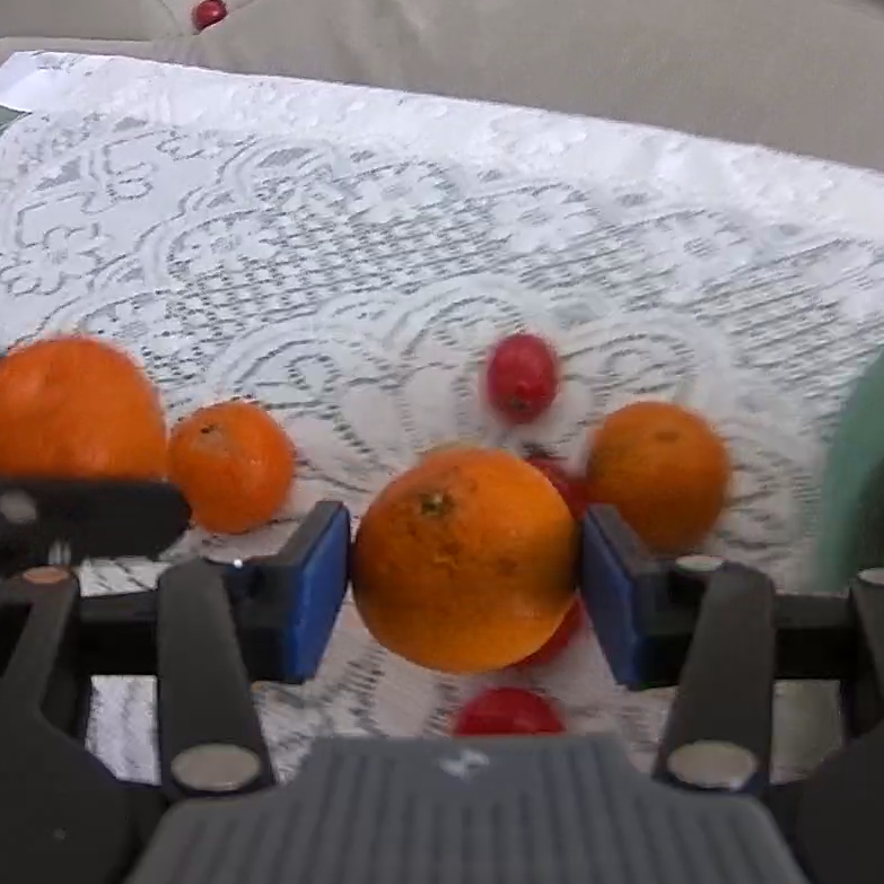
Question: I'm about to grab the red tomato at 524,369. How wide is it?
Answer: 2.5 centimetres

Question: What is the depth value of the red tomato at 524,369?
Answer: 28.8 centimetres

